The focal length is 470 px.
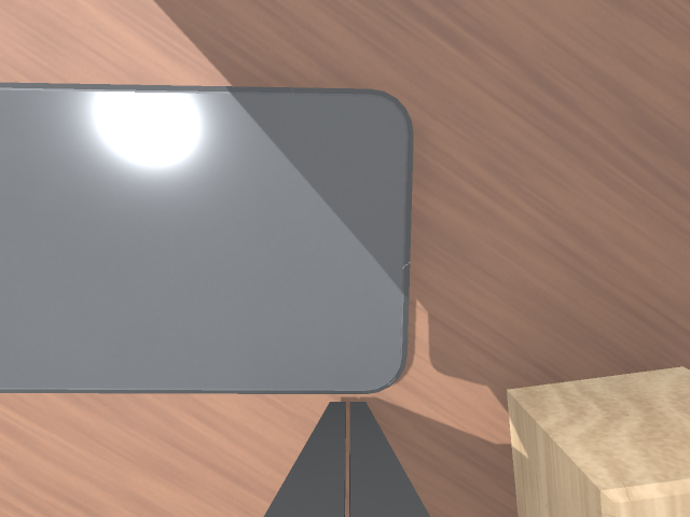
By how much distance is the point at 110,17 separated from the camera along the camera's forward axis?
4.18 inches

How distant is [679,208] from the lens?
11.4 cm

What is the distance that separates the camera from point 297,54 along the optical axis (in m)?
0.11

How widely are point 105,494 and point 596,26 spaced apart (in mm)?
166

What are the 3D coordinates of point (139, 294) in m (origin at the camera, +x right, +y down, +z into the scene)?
(-0.046, 0.008, 0.105)

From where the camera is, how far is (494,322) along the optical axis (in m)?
0.12

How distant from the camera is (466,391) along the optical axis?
0.12 meters

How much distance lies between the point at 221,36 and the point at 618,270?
0.361ft

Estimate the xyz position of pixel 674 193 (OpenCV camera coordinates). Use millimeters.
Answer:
(80, -16, 113)

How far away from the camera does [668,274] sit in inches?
4.55

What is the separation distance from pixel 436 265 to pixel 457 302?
0.01 m

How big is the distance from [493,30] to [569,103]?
0.082 feet

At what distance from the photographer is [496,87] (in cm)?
11.0

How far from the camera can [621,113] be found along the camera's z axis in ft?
0.36
